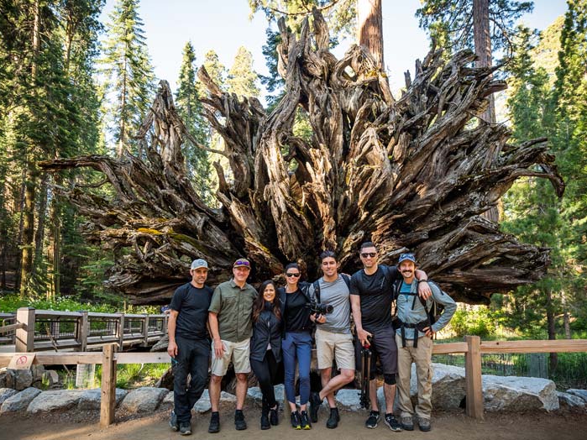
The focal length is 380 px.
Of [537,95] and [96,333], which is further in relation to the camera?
[537,95]

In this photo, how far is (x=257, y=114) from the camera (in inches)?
374

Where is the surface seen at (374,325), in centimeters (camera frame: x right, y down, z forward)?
(102, 131, 473)

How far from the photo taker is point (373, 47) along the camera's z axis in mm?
11239

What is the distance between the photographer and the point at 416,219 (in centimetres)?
788

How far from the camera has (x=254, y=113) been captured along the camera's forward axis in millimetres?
9524

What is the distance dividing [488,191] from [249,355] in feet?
19.8

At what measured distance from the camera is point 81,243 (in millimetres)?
29272

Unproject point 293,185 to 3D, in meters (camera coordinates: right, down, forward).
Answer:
(0.00, -0.82, 8.99)

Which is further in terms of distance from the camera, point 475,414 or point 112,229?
point 112,229

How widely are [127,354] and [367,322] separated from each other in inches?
129

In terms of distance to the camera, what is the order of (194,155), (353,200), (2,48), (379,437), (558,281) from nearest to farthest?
(379,437) → (353,200) → (558,281) → (2,48) → (194,155)

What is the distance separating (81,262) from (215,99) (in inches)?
1134

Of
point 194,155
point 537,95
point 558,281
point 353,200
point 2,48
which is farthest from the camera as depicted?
point 194,155

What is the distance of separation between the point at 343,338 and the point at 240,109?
6299 millimetres

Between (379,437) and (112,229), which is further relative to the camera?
(112,229)

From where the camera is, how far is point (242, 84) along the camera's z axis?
3781cm

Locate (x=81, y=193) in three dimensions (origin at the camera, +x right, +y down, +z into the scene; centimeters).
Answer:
(-447, -56, 813)

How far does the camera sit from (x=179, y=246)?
7.28 meters

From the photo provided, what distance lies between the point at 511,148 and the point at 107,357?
9105mm

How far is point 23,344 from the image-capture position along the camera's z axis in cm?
852

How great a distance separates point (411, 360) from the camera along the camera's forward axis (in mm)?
4668

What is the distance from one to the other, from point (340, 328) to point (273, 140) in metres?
4.34
